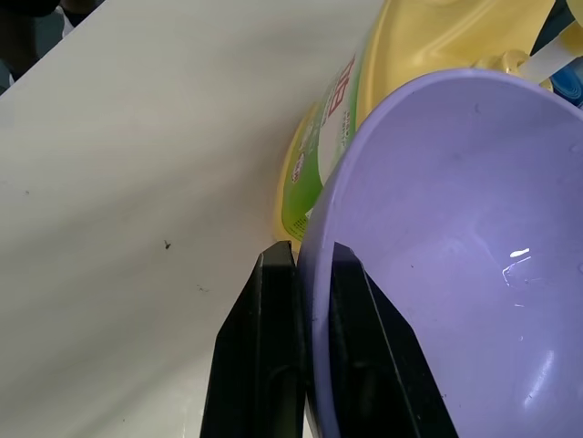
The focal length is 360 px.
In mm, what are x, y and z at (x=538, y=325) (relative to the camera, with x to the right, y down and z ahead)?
(101, 43, 143)

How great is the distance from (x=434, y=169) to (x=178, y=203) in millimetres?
213

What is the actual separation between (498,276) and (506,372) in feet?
0.121

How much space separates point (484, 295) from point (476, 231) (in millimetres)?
25

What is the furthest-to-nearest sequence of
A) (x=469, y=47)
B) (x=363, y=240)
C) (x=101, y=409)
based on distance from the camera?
(x=101, y=409) > (x=469, y=47) > (x=363, y=240)

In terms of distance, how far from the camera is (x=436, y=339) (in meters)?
0.133

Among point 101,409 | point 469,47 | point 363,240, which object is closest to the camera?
point 363,240

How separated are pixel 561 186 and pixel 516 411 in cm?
8.6

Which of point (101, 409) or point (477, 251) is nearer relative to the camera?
point (477, 251)

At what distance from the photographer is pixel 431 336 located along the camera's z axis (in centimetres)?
13.2

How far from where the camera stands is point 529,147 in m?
0.128

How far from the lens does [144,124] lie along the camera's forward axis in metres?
0.304

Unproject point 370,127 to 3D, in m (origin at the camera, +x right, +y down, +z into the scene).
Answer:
(0.019, -0.021, 0.082)

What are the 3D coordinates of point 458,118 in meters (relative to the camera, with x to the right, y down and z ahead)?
(0.055, -0.032, 0.115)

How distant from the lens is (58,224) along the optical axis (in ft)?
0.834

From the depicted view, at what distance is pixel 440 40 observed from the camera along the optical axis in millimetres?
170

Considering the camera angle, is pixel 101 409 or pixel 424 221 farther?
pixel 101 409

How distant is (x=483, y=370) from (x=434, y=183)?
7.4 centimetres

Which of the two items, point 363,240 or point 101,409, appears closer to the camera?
point 363,240

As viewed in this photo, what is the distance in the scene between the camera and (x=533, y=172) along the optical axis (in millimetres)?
134

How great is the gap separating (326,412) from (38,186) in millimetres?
277

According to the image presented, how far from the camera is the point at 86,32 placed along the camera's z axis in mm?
314

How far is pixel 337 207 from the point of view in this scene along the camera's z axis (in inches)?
2.90
